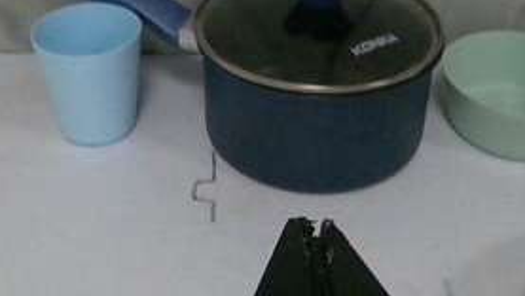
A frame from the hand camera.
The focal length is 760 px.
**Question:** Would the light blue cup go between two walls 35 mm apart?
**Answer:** No.

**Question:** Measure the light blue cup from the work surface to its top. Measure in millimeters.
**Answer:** 83 mm.

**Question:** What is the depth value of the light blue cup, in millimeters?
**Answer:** 559 mm.

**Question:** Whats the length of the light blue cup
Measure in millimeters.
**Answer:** 100 mm.

